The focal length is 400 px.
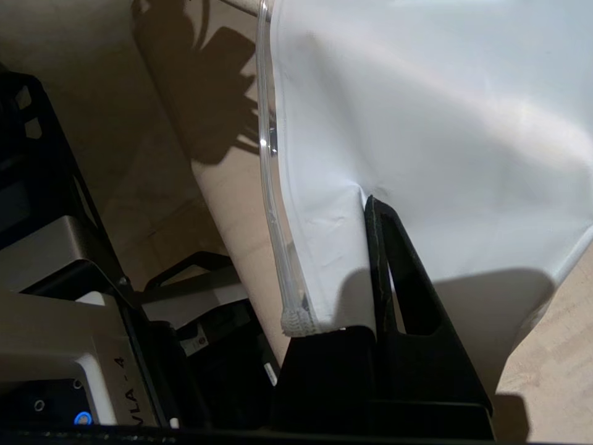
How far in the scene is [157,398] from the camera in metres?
0.366

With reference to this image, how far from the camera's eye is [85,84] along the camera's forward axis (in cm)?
146.4

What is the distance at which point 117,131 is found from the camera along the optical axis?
4.503ft

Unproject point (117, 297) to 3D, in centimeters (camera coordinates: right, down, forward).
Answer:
(-17.3, 7.3, 40.4)

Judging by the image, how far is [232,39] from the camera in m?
0.309

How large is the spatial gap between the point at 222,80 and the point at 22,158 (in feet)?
0.967

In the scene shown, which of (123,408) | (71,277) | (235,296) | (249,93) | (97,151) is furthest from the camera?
(97,151)

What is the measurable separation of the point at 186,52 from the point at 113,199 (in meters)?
1.092

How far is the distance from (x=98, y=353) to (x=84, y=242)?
0.393 ft

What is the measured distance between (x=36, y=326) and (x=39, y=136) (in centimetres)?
26.5

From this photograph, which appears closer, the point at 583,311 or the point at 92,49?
the point at 583,311

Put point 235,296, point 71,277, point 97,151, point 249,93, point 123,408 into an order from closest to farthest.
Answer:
1. point 249,93
2. point 123,408
3. point 71,277
4. point 235,296
5. point 97,151

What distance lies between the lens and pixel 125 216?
1264 millimetres

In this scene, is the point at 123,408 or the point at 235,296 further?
the point at 235,296

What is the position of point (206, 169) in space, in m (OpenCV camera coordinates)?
(-0.061, -0.037, 0.281)

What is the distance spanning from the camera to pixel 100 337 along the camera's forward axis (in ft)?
1.132

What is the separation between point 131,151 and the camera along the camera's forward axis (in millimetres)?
1331

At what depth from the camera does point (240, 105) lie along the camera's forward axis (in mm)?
286

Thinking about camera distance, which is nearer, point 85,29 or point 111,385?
point 111,385

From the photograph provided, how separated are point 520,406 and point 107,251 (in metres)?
0.398

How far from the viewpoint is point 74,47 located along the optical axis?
1.530 metres

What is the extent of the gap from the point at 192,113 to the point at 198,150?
0.101 feet

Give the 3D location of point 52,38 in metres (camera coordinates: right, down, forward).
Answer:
(-0.912, -0.692, 1.575)
